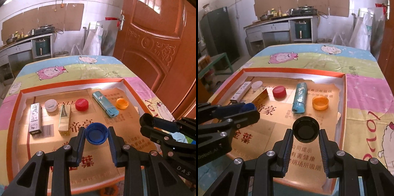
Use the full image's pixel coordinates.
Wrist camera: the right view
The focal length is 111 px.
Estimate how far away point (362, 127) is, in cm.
17.6
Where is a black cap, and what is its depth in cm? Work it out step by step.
Position in the image: (306, 129)
Endpoints: (299, 117), (312, 141)
Apparent span = sqrt((312 - 299)^2 + (141 - 117)^2) = 27 px
Physical span: about 3.0 cm
Depth = focal length * physical span / apparent span = 111 * 3.0 / 27 = 12.3 cm
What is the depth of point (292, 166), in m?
0.141
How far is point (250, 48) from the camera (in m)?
1.749
